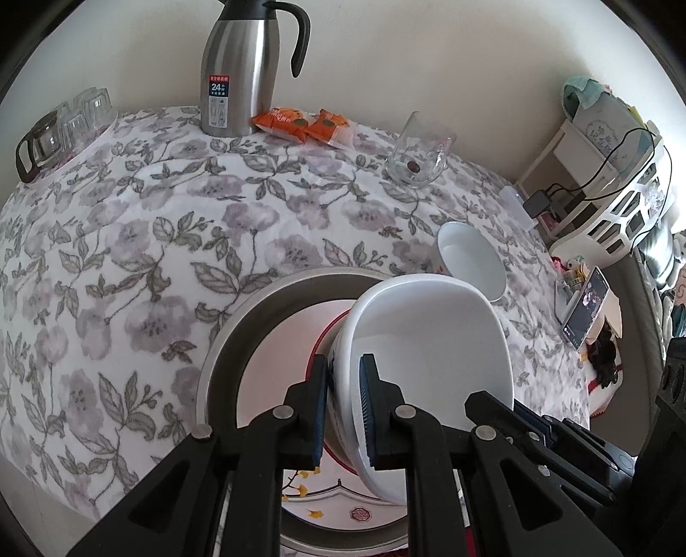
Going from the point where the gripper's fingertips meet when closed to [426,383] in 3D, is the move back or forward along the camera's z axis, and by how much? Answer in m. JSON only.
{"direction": "forward", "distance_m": 0.037}

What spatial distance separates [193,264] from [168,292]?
0.04 metres

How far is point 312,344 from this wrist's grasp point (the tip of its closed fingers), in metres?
0.06

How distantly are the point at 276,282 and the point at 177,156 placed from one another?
30.9 cm

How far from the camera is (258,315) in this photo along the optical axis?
183mm

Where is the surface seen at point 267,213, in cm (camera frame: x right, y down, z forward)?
(-9.0, -9.8, 29.7)

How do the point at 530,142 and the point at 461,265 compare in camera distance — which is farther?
the point at 530,142

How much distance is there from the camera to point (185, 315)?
22.0 cm

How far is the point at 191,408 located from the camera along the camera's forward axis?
18.6 cm

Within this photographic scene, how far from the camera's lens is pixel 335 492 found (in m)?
0.15

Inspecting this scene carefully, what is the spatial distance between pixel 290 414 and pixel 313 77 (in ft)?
1.87

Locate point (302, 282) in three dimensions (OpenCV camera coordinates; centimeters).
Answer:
(-3.0, -0.9, 20.4)

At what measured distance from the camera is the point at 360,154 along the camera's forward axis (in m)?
0.40

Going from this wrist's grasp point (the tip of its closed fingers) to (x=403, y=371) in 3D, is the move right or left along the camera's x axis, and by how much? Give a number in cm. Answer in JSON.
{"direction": "right", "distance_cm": 4.1}

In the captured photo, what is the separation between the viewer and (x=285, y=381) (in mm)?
172

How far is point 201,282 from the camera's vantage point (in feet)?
0.78

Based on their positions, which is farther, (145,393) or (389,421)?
(145,393)

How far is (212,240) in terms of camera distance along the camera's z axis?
26.3 centimetres

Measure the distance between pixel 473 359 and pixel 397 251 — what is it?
0.675 ft

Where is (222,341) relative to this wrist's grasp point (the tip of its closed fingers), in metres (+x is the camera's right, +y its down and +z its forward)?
(-0.081, -0.003, 0.033)

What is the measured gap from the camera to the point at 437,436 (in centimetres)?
6.5

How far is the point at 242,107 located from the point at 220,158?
0.322 feet

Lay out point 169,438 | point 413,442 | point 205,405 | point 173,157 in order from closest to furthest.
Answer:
point 413,442 → point 205,405 → point 169,438 → point 173,157

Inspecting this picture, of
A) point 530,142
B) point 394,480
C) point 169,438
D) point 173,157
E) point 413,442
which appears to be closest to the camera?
point 413,442

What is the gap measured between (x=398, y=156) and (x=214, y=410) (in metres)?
0.41

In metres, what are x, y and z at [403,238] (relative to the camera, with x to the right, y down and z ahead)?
(0.083, -0.075, 0.341)

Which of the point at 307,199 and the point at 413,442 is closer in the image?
the point at 413,442
